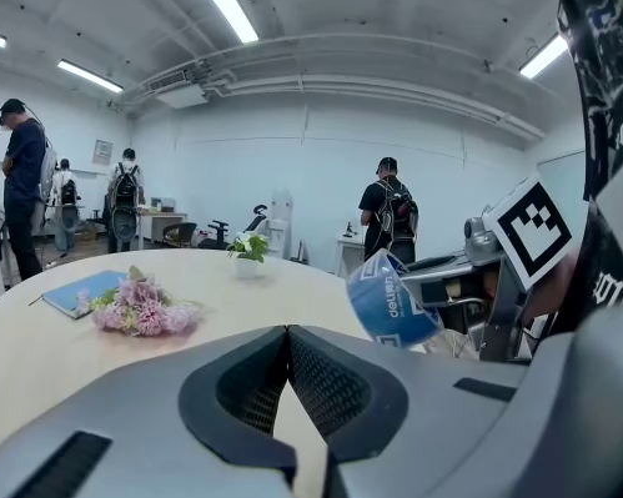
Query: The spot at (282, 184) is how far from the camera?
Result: 280.2cm from the camera.
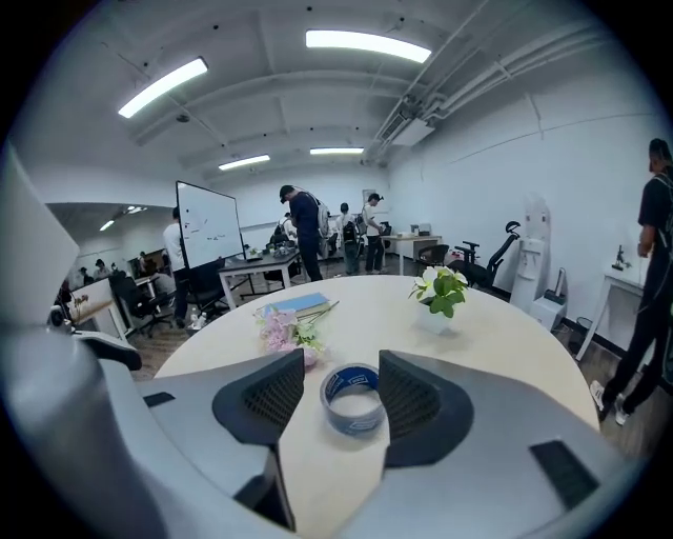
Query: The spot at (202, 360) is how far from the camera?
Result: 28.7cm from the camera.
